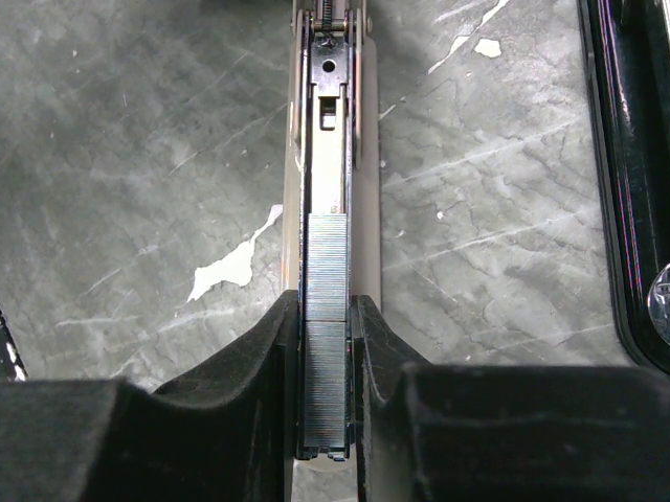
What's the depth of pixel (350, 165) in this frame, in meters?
Roughly 0.135 meters from the viewpoint.

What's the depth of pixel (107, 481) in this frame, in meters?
Roughly 0.040 meters from the viewpoint.

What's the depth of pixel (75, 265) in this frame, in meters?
Roughly 0.223 meters from the viewpoint.

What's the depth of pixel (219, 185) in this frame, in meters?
Roughly 0.194 meters from the viewpoint.

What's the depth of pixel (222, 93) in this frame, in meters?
Roughly 0.197 meters from the viewpoint.

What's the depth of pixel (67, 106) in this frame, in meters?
Roughly 0.236 meters from the viewpoint.

